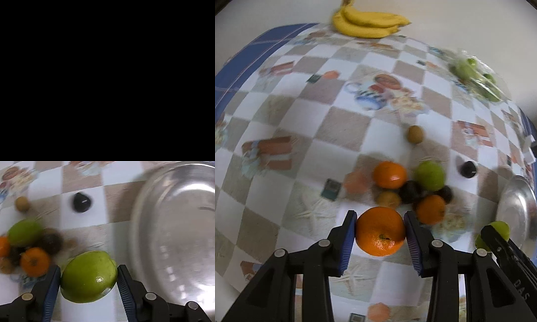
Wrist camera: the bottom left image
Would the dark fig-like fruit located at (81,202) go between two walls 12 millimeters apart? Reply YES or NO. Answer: NO
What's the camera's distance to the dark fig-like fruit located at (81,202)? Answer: ~193 millimeters
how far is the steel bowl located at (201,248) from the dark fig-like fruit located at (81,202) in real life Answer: ~173 millimeters
